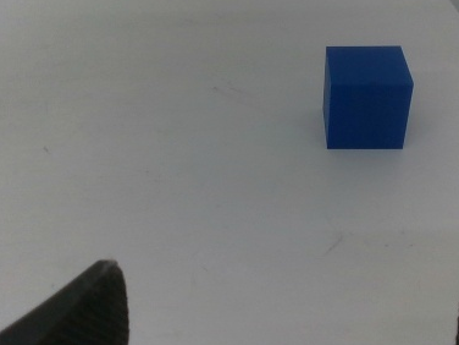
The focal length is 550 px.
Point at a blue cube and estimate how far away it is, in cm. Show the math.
Position in the image: (368, 89)
Edge pixels: (368, 47), (368, 148)
Apparent size = 148 - 47 = 101 px
True size ~ 6.9 cm
Depth = focal length * true size / apparent size = 550 * 6.9 / 101 = 37.6 cm
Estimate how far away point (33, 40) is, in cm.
50.1
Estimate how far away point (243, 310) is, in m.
0.272
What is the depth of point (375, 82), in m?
0.342
